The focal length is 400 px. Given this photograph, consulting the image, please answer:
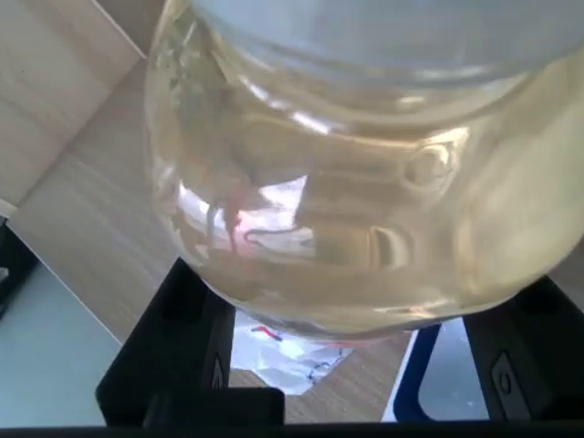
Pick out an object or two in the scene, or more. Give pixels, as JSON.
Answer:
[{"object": "bottle", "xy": [380, 183]}]

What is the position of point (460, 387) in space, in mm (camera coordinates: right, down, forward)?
(93, 93, 216)

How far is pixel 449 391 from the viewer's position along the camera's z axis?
0.715ft

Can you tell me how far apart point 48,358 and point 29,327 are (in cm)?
17.6

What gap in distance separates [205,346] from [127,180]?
0.490 m

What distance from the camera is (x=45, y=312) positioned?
155.6 cm

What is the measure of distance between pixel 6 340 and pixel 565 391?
6.310 ft

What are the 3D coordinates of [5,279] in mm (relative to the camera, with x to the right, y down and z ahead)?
(-1088, 229, 1534)

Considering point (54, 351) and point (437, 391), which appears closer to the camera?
point (437, 391)

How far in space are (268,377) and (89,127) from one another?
1.644 ft

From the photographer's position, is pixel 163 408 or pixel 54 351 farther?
pixel 54 351

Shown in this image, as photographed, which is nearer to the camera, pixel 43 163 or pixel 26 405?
pixel 43 163

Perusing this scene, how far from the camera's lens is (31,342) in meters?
1.509

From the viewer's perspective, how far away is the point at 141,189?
0.499 meters

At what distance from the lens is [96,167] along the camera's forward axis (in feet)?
1.838

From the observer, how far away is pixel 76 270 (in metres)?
0.473

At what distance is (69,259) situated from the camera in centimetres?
48.7

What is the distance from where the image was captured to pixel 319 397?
0.299m
